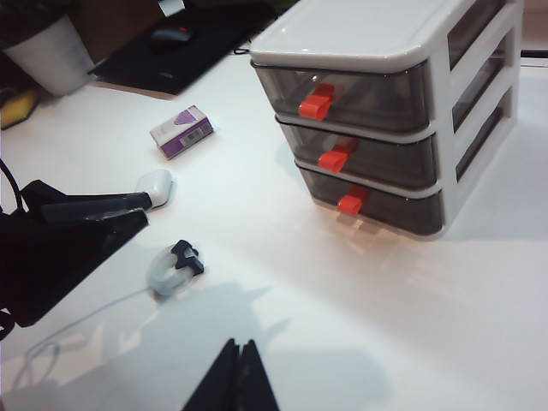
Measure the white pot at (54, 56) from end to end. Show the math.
Actual size ≈ 13.3 cm
Endpoints: (30, 75), (83, 45)
Size in the image = √((83 − 30)² + (75 − 45)²) = 61 px
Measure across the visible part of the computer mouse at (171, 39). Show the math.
Actual size ≈ 4.6 cm
Endpoints: (170, 27), (172, 50)
Size in the image = √((172 − 170)² + (50 − 27)²) = 23 px
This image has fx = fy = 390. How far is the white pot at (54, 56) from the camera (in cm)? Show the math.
Distance = focal length × actual size / size in the image = 390 × 13.3 / 61 = 85.0 cm
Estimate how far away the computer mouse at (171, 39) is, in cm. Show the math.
Distance = focal length × actual size / size in the image = 390 × 4.6 / 23 = 78.0 cm
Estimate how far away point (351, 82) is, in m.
0.233
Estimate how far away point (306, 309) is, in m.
0.302
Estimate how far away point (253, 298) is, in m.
0.327
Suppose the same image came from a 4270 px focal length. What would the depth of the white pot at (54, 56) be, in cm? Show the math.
Distance = focal length × actual size / size in the image = 4270 × 13.3 / 61 = 931.0 cm
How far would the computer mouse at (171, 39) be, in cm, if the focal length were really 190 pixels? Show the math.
Distance = focal length × actual size / size in the image = 190 × 4.6 / 23 = 38.0 cm
